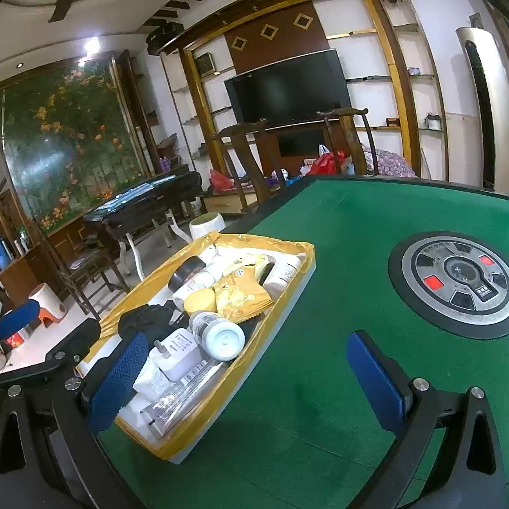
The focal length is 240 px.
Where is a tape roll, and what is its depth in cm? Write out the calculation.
Pixel: (191, 266)
Edges: (168, 286), (201, 259)
Size in the image = √((201 - 168)² + (286 - 259)²) = 43 px
Real size ≈ 5.5 cm
Depth = focal length × real size / size in the image = 240 × 5.5 / 43 = 30.7 cm
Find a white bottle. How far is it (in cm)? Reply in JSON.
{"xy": [219, 336], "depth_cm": 17.9}
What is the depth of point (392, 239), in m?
0.32
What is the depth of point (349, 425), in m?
0.14
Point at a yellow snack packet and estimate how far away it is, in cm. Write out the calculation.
Pixel: (241, 299)
Edges: (217, 308), (260, 285)
Size in the image = √((260 - 217)² + (308 - 285)²) = 49 px
Real size ≈ 5.0 cm
Depth = focal length × real size / size in the image = 240 × 5.0 / 49 = 24.5 cm
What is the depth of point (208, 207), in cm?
267.8
